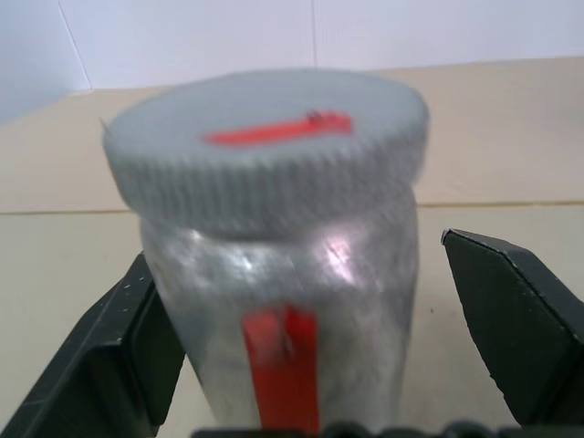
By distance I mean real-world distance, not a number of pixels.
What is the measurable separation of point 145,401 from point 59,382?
1.6 centimetres

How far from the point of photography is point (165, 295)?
0.224 feet

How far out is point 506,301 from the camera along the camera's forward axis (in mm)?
72

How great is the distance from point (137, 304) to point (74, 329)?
0.01 metres

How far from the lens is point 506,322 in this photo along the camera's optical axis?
0.235 ft

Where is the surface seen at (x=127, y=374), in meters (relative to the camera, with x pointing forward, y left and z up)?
(0.061, 0.028, -0.026)

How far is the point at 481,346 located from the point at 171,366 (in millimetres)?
68

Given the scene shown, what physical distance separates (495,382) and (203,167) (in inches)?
3.13

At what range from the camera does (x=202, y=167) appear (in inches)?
3.32

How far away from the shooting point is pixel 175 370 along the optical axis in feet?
0.24

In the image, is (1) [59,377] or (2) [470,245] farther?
(2) [470,245]

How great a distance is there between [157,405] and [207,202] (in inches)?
1.58

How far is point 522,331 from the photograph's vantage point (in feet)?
0.22

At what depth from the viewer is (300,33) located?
0.54m

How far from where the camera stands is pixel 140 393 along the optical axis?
0.06 m

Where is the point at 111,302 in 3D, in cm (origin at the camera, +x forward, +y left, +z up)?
(6.5, 3.3, -1.5)

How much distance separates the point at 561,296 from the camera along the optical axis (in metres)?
0.06

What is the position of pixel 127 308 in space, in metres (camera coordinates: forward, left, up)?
(0.063, 0.029, -0.016)

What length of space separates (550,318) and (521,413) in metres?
0.02
